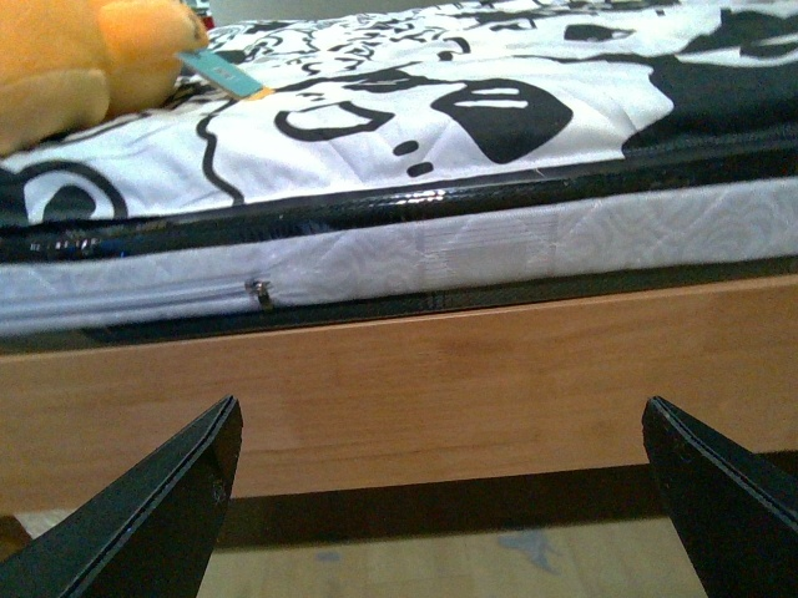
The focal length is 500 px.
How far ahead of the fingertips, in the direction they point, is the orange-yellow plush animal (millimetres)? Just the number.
306
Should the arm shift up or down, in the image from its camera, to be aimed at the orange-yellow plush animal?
up
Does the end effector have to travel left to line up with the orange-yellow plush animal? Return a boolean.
true
